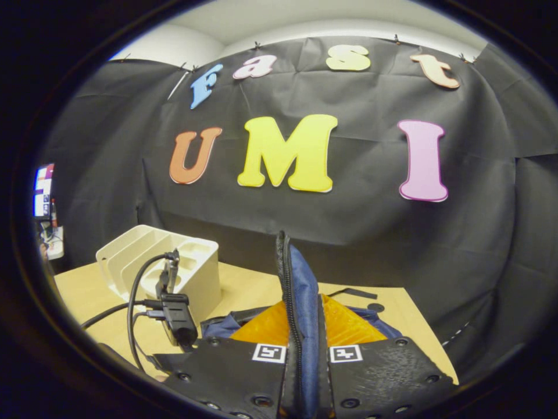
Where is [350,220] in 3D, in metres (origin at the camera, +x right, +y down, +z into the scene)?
(0.217, 0.036, 0.556)

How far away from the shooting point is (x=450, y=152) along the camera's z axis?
394 mm

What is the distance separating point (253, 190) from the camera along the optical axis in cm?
69.5

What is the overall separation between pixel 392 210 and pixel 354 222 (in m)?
0.127

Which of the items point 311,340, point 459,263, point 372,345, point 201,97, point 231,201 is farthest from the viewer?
point 201,97

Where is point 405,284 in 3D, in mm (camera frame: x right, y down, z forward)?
(441, 295, 514)

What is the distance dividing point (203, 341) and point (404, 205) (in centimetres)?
59.0

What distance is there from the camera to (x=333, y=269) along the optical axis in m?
0.598

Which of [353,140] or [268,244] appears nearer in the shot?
[353,140]

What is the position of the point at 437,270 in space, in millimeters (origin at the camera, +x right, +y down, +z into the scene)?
(526, 223, 443)

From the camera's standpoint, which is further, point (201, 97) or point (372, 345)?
point (201, 97)

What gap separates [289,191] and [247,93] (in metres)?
0.582

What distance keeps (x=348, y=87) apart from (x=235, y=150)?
0.533 m

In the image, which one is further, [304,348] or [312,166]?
[312,166]

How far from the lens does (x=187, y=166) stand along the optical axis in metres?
0.822

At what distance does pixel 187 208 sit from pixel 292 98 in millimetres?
694

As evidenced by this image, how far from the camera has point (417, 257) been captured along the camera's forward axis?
48.1 centimetres

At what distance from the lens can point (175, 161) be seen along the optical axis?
33.66 inches

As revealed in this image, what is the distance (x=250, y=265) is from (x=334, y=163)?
525 millimetres

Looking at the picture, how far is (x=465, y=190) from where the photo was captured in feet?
1.262

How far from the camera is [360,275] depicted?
571 mm

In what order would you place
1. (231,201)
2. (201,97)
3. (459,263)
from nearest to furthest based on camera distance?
(459,263), (231,201), (201,97)

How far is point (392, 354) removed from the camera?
44mm
